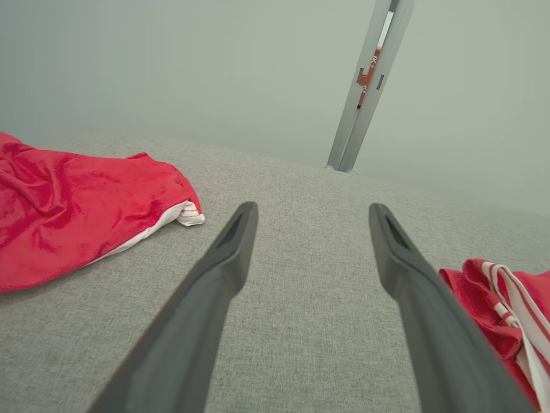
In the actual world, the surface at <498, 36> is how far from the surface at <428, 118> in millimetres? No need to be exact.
226 millimeters
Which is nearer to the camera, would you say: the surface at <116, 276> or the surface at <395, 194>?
the surface at <116, 276>
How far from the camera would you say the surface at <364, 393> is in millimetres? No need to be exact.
178 millimeters
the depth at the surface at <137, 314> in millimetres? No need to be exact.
198 millimeters
